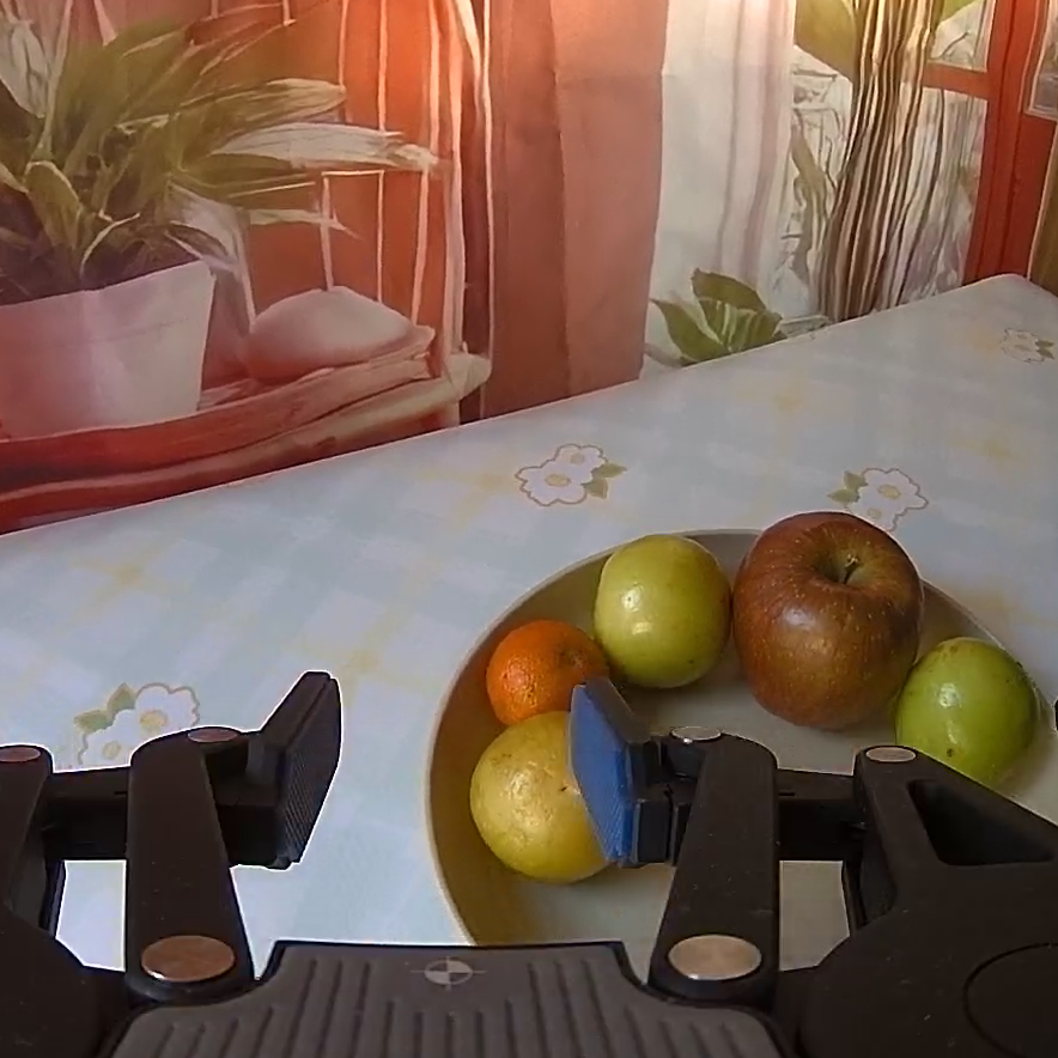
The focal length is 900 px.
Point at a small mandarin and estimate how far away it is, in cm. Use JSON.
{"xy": [543, 667], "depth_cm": 25.3}
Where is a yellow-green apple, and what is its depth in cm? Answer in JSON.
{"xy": [661, 609], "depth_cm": 26.0}
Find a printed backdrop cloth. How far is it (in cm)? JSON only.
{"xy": [229, 32], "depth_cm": 35.4}
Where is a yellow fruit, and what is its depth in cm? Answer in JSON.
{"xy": [529, 804], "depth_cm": 21.1}
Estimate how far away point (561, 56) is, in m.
0.422
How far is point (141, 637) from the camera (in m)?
0.316
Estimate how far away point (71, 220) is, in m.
0.382
